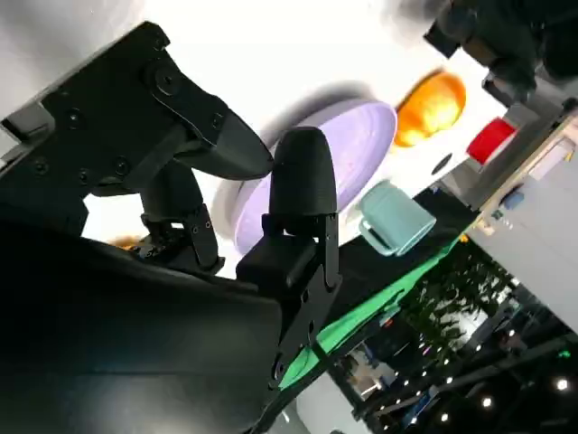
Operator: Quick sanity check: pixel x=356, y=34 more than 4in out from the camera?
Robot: yes
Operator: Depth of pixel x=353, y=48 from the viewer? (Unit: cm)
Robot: The camera is 26cm from pixel x=353, y=48.
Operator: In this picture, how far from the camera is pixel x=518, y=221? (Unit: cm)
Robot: 241cm from the camera.
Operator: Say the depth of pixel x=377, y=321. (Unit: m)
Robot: 1.41m from the camera.
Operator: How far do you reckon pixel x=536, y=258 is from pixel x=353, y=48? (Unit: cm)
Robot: The distance is about 277cm.
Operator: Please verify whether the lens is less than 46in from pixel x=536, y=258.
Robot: no
